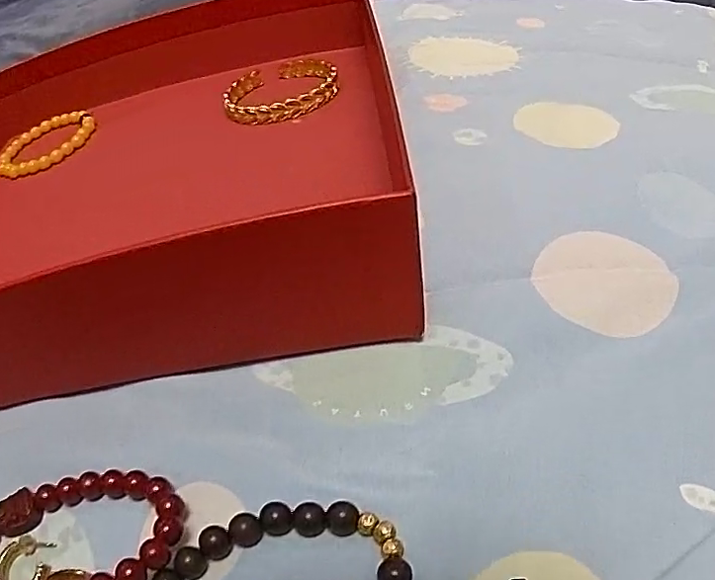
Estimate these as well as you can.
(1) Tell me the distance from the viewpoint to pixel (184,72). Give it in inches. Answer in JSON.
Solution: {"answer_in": 13.6}
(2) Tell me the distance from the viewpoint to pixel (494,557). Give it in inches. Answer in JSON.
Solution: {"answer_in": 5.0}
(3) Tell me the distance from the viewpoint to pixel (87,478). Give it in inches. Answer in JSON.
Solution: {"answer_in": 6.0}
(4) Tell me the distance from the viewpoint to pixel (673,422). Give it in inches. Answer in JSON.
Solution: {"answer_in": 5.7}
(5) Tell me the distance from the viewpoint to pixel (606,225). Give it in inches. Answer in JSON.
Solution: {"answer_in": 8.1}
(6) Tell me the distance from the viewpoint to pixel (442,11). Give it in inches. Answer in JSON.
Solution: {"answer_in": 15.3}
